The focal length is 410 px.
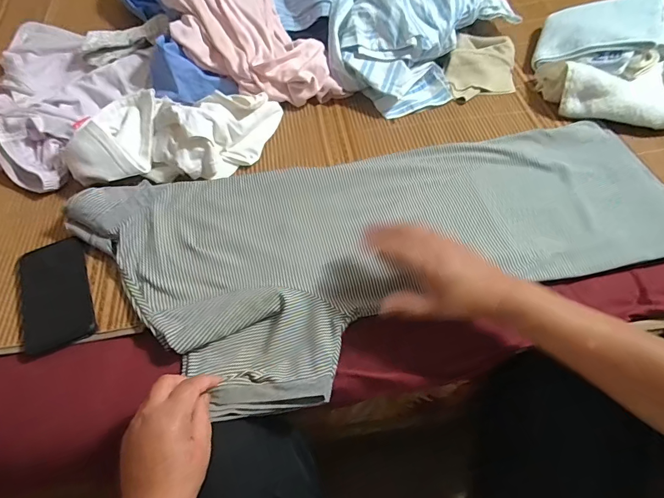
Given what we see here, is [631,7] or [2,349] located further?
[631,7]

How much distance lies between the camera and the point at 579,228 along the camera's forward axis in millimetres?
544

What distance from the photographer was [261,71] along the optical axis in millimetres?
687

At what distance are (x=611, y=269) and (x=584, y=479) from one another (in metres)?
0.251

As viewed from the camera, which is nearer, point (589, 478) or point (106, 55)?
point (589, 478)

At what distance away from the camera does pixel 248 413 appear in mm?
431

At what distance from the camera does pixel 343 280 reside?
0.495m

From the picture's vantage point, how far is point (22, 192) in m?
0.621

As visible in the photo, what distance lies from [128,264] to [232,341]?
0.179 metres

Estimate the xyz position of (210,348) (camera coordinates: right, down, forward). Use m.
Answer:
(-0.144, 0.118, 0.481)

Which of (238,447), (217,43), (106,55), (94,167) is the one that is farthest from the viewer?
(106,55)

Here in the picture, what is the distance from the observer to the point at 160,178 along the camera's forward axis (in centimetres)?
62.4

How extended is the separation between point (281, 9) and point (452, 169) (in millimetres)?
503

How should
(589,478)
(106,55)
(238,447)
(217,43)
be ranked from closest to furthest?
1. (238,447)
2. (589,478)
3. (217,43)
4. (106,55)

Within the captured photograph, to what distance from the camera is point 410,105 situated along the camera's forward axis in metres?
0.710

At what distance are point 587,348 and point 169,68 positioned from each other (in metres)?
0.702

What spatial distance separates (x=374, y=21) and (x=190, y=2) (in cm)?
31.0

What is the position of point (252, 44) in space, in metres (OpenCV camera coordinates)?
(-0.136, -0.347, 0.691)

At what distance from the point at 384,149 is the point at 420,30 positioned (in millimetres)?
209

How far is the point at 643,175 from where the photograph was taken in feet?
1.971

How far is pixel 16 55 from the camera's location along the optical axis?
780mm

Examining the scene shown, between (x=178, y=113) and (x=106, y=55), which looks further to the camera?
(x=106, y=55)

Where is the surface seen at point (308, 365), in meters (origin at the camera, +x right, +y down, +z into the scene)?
(-0.026, 0.130, 0.452)
